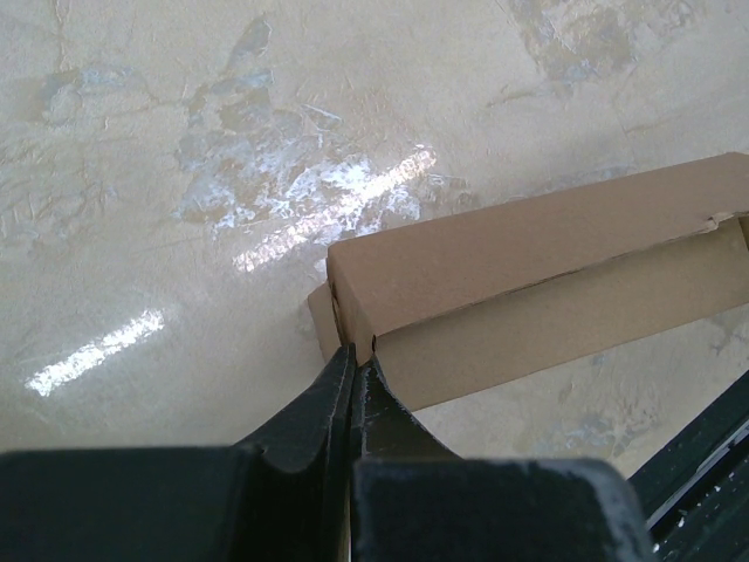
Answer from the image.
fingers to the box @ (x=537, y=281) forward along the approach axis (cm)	1
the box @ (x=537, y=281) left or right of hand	right
